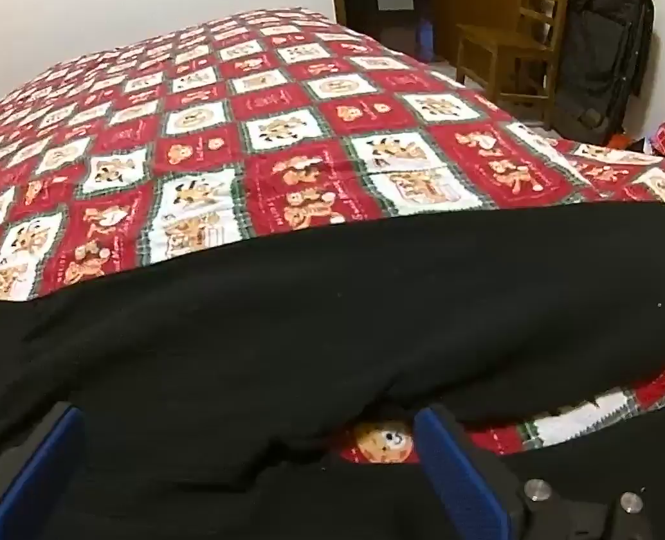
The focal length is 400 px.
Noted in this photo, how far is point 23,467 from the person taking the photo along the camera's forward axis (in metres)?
0.058

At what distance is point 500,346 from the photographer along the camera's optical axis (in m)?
0.179

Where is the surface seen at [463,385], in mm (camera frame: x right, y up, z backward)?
(63, -52, -171)

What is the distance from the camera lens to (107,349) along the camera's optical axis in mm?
192

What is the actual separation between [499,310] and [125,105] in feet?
1.904

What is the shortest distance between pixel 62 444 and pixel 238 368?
0.116 m

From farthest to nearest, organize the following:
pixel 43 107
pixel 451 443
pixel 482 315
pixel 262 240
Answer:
pixel 43 107 > pixel 262 240 > pixel 482 315 > pixel 451 443

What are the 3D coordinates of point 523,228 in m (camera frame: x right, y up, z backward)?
(0.134, 0.029, -0.248)

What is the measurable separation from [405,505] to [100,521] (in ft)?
0.447

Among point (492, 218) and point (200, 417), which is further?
point (492, 218)

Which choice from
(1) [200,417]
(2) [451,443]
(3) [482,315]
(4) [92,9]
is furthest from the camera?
(4) [92,9]

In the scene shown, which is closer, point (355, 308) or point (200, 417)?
point (200, 417)

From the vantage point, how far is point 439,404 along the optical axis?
0.167 m

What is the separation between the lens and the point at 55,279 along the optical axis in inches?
9.91

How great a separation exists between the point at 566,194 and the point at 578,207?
3.3cm

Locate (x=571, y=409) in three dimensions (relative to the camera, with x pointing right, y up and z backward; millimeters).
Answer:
(128, -67, -167)

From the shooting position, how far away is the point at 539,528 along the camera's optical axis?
0.057m

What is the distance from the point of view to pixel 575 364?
0.578 ft

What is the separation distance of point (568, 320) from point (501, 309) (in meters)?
0.042

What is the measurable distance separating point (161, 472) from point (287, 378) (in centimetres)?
7.5

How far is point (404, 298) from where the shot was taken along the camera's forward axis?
217mm

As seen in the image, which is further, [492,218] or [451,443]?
[492,218]

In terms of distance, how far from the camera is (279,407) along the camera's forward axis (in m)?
0.167
